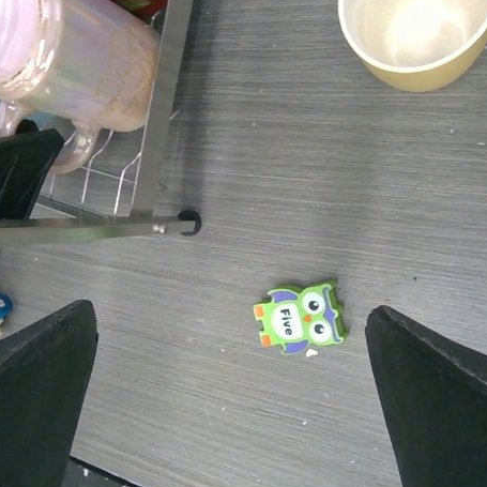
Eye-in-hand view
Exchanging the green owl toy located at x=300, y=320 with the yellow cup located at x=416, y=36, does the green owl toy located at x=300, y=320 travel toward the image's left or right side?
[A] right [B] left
[A]
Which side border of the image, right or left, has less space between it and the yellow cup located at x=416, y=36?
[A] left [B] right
[B]
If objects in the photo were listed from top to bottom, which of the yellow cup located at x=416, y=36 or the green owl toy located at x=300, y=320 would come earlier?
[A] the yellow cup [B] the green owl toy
[A]
